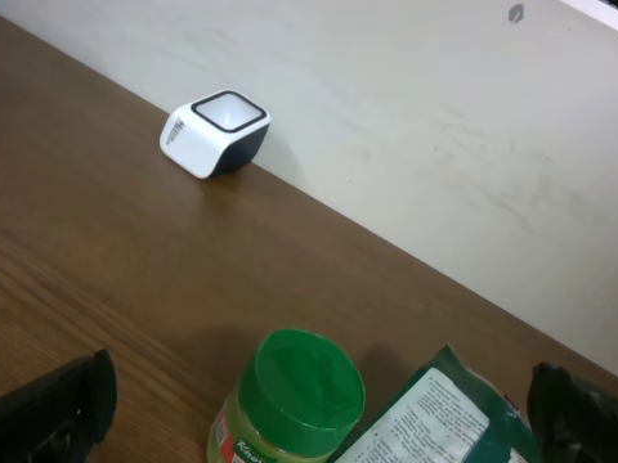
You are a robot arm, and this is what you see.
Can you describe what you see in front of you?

I see a brown wooden surface against a whitish wall, with a green-lidded jar and a green packet with a white printed label near my gripper. Farther back, close to the wall, there is a small white and black object with a dark-outlined square on its face. The dark fingers of my gripper show at the lower left and right edges.

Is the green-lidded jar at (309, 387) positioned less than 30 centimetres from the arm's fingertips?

yes

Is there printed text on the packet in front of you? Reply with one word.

Yes

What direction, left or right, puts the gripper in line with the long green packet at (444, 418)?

right

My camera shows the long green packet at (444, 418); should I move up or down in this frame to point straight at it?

down

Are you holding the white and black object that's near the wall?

No, it's resting on the surface.

